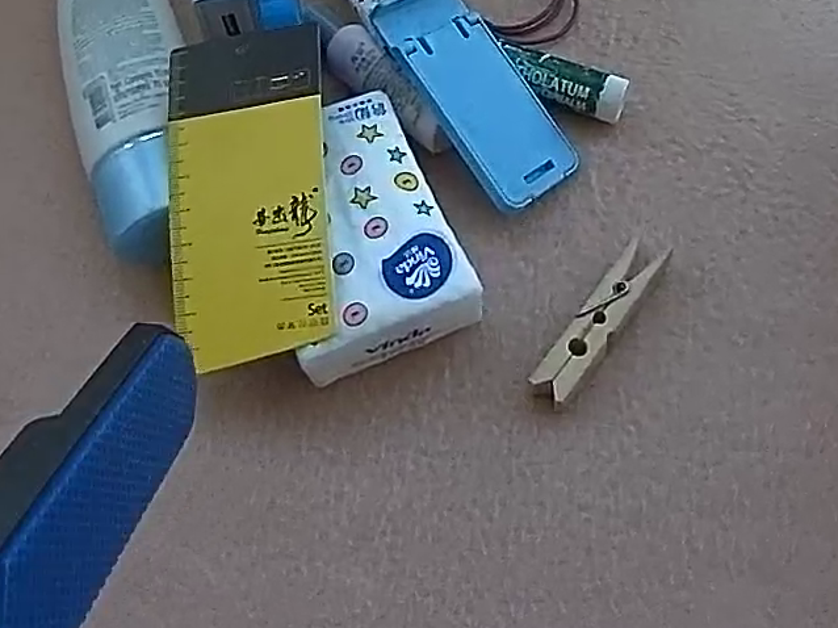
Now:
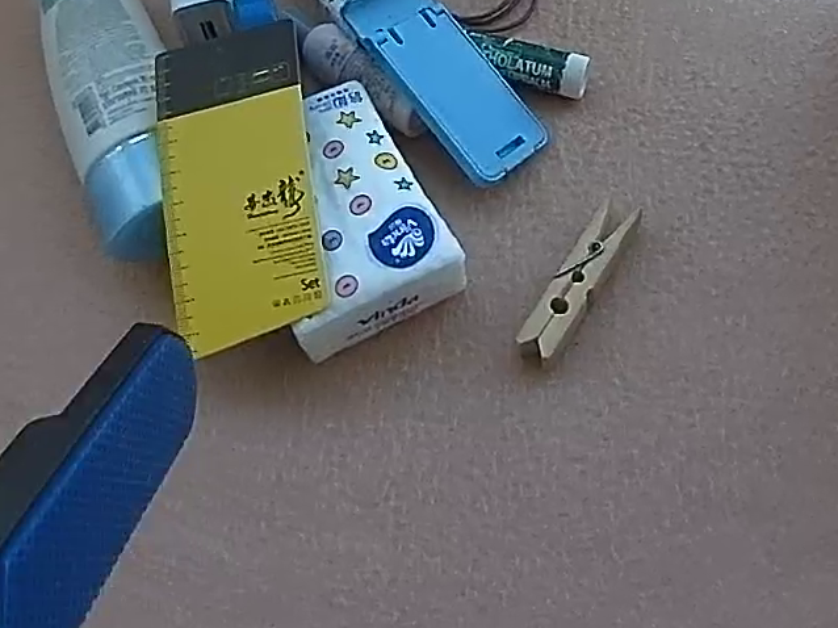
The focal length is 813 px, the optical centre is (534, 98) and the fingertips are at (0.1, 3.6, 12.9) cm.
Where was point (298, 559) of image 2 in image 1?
[288, 587]
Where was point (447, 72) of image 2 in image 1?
[477, 88]
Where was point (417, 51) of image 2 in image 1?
[446, 63]
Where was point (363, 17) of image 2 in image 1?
[392, 24]
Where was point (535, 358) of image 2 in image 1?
[548, 400]
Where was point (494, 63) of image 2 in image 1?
[528, 80]
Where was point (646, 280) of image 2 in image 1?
[671, 323]
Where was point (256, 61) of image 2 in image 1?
[276, 65]
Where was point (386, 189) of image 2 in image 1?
[405, 212]
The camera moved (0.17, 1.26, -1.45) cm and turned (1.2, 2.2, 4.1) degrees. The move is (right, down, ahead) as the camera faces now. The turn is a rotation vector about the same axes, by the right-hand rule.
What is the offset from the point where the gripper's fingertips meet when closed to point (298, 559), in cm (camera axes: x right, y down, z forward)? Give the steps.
Same point in image 1: (288, 587)
Lens distortion: too large to triangulate
Depth by eye ≈ 19.3 cm
Right of the camera ≈ -6.5 cm
Down from the camera ≈ 12.8 cm
From the fingertips = (right, down, depth) - fingertips = (-6.5, 12.8, 19.3) - (0.1, 3.6, 12.9) = (-6.6, 9.2, 6.4) cm
If I closed now, would that point be between the fingertips? no
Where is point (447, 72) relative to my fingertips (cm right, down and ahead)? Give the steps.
Same point in image 1: (477, 88)
Lens distortion: small
Without the rotation = (477, 88) rotated by (-1.2, -2.2, -4.1) degrees = (446, 110)
Parallax in y = 110 - 72 = 38 px
Pixels from centre = 110 - 98 = 12 px
Depth = (focal length * move down - pixels from centre * move ahead) / parallax = (813 * 1.26 - 12 * (-1.45)) / 38 = (1024.38 - (-17.4)) / 38 = 1041.78 / 38 = 27.4 cm
Right of the camera = (x - centre x) * depth / focal length = (447 - 534) * 27.4 / 813 = -2.9 cm
Down from the camera = (y - centre y) * depth / focal length = (72 - 98) * 27.4 / 813 = -0.9 cm
From the fingertips = (right, down, depth) - fingertips = (-2.9, -0.9, 27.4) - (0.1, 3.6, 12.9) = (-3.0, -4.5, 14.5) cm
If I closed now, would that point be between the fingertips? no
